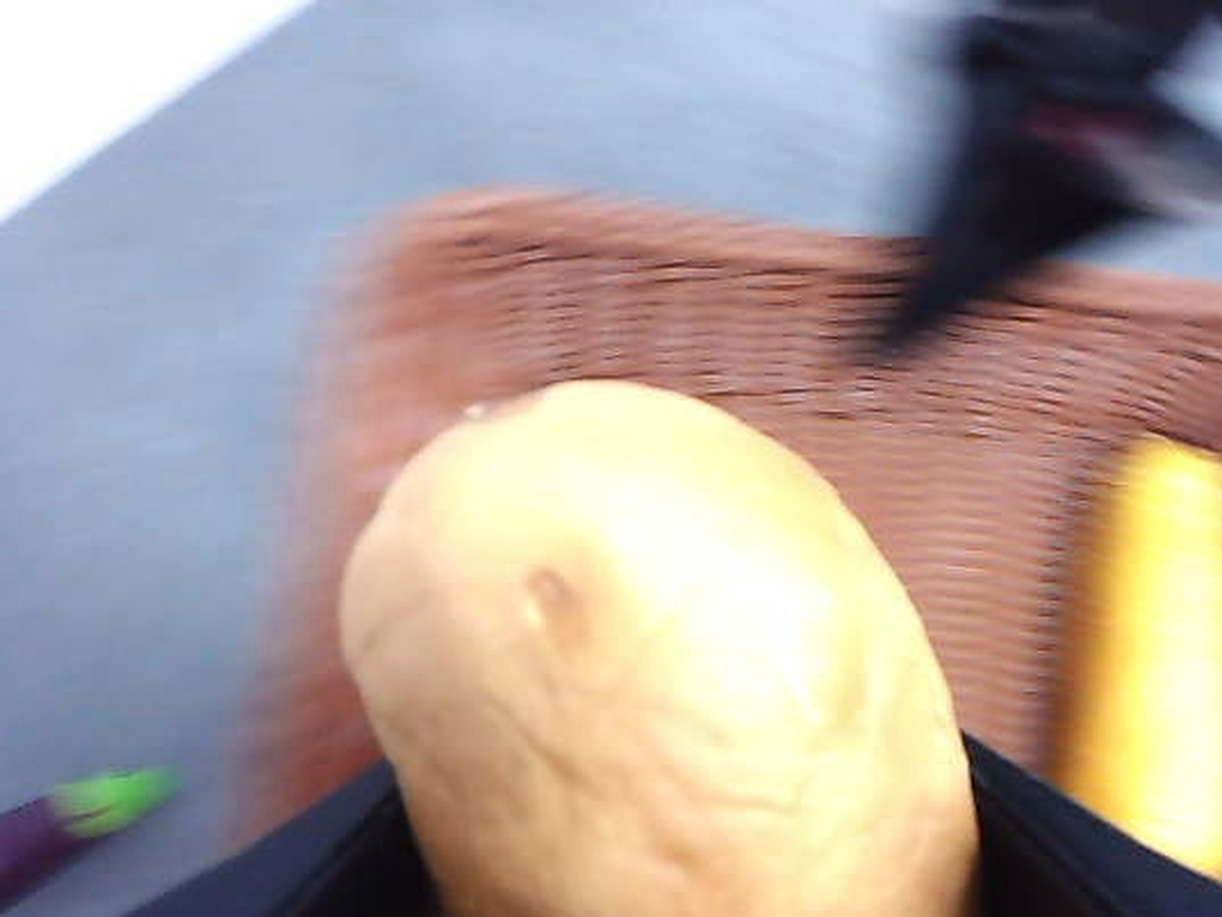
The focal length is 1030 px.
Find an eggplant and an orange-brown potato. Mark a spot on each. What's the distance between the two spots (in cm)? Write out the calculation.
Eggplant: pixel (37, 831), depth ≈ 41.6 cm
Orange-brown potato: pixel (663, 686), depth ≈ 8.4 cm
Gap across the image ≈ 27.9 cm
Depth gap = 41.6 - 8.4 = 33.2 cm
Straight-line distance = √(gap across the image² + depth gap²) = √(27.9² + 33.2²) = 43.4 cm
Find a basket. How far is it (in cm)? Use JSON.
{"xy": [697, 319], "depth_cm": 32.9}
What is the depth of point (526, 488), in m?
0.090
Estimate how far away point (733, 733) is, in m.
0.084
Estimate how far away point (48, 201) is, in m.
0.641
